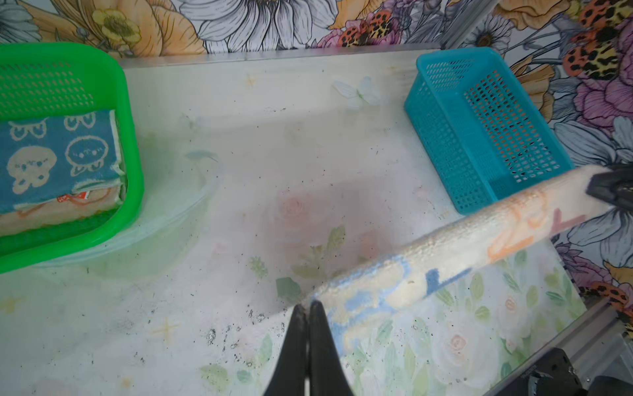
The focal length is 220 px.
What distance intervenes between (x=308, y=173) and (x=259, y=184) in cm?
9.5

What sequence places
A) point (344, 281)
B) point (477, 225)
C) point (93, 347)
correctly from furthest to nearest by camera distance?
point (93, 347), point (477, 225), point (344, 281)

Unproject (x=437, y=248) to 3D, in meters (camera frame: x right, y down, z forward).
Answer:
(0.072, 0.030, 0.124)

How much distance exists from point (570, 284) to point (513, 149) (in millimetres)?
307

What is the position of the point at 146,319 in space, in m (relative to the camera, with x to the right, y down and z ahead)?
(-0.221, 0.165, 0.303)

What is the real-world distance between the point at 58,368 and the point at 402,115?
2.298ft

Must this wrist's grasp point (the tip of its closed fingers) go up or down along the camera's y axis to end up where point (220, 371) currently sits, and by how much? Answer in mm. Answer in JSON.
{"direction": "down", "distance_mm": 181}

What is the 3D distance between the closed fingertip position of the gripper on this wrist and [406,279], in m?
0.056

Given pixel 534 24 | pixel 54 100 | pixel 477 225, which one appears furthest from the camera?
pixel 534 24

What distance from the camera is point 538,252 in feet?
1.654

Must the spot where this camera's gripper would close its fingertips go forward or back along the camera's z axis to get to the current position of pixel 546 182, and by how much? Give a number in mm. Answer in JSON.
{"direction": "forward", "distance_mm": 75}

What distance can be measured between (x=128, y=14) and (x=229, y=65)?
17.1cm

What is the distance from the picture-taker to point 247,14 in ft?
1.438

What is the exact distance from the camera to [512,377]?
1.310 ft

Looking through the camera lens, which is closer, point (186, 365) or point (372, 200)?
point (186, 365)

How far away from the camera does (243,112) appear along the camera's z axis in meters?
0.439

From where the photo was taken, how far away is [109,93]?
1.111 feet

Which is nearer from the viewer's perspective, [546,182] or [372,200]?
[546,182]

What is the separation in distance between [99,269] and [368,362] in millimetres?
415

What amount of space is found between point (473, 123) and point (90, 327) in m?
0.847

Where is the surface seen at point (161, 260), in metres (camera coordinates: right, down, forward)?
(-0.217, 0.096, 0.328)

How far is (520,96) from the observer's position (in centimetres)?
50.3

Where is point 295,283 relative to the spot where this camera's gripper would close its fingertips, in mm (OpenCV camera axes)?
(-20, 90, 268)

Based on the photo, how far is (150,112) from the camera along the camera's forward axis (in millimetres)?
395

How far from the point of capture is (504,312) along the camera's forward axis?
0.437 m

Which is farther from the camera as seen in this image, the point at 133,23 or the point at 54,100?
the point at 133,23

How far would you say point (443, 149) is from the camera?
46.2cm
